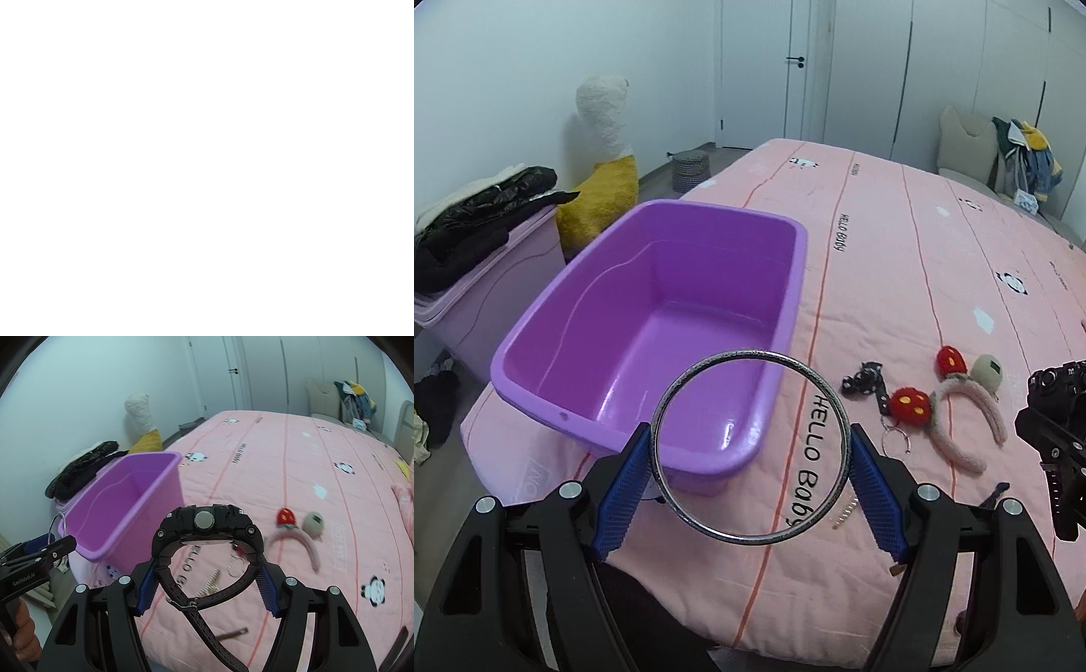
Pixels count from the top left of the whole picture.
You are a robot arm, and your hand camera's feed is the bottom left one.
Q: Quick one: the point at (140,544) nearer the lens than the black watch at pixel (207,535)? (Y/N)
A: N.
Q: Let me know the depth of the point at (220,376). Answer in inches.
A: 80.5 inches.
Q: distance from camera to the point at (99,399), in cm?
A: 109.7 centimetres.
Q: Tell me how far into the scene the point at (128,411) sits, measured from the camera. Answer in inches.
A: 51.3 inches.
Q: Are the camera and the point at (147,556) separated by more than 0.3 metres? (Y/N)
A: Y.
